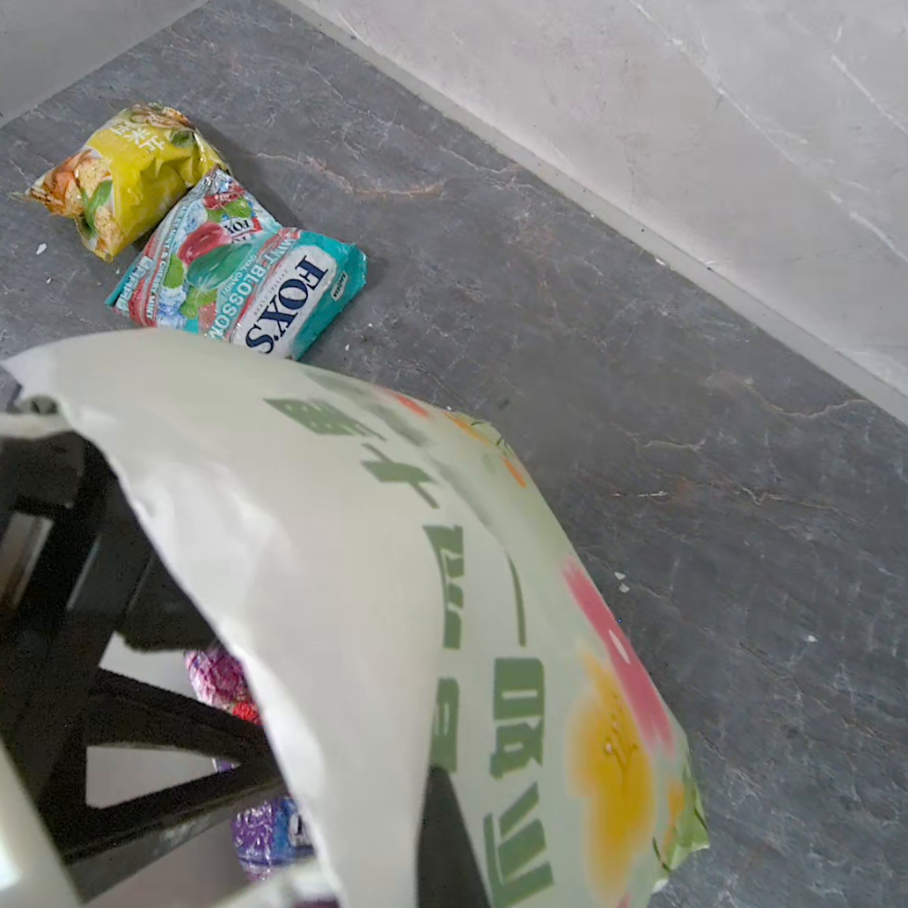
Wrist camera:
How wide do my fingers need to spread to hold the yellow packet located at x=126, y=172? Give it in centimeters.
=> 7.6 centimeters
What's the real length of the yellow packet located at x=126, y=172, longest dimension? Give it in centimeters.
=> 10.9 centimeters
